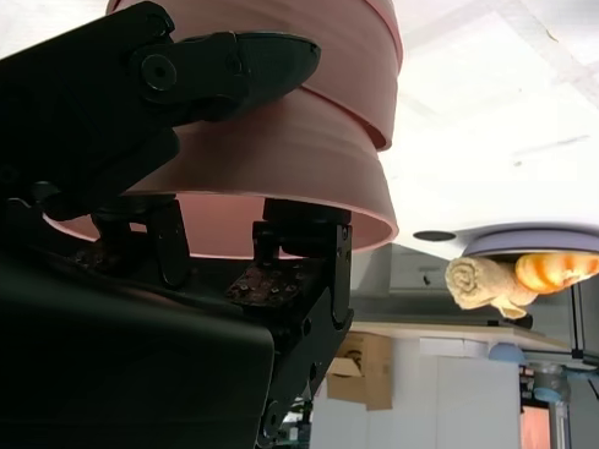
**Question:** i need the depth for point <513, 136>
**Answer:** The camera is 36.9 centimeters from point <513, 136>.

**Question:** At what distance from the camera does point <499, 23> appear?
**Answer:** 25.2 centimeters or so.

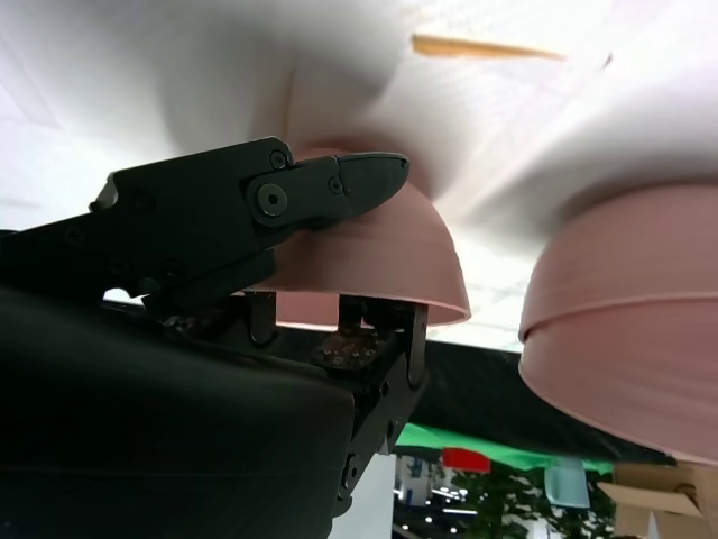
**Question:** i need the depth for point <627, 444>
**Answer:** The camera is 89.8 centimeters from point <627, 444>.

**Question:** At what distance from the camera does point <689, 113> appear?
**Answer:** 15.2 centimeters or so.

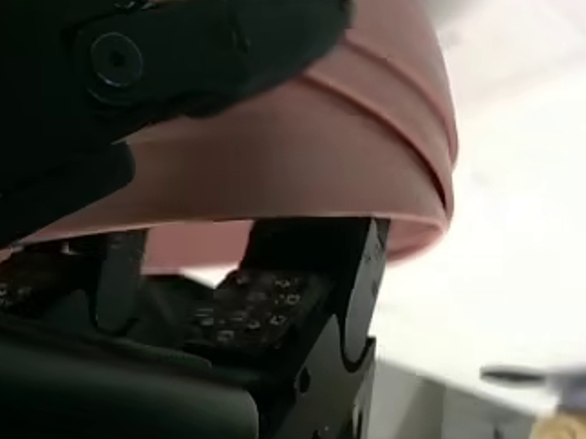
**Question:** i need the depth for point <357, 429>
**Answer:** The camera is 107.1 centimeters from point <357, 429>.

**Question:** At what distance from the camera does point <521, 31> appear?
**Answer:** 23.8 centimeters or so.

